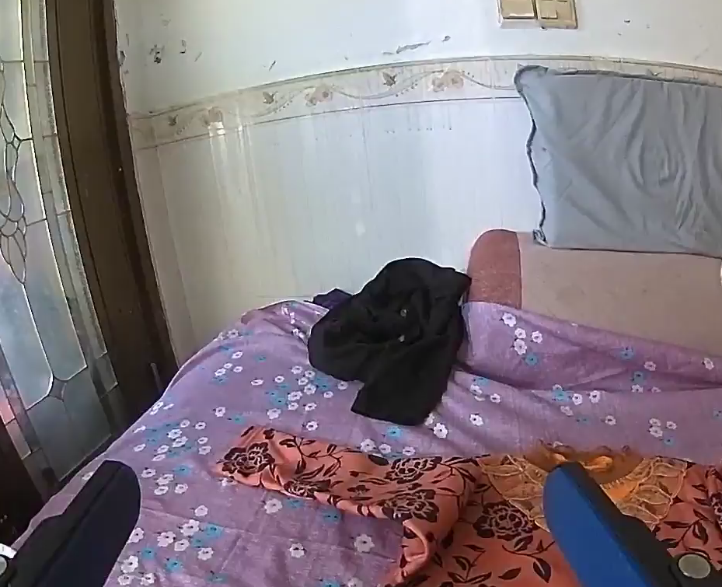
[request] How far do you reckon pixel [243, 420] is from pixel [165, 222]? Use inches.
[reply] Around 28.8 inches.
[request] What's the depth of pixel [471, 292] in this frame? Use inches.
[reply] Somewhere near 33.6 inches.
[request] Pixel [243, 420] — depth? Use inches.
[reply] 28.3 inches from the camera.
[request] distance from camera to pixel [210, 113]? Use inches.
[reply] Looks like 43.3 inches.
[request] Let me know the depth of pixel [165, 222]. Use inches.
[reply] About 48.3 inches from the camera.
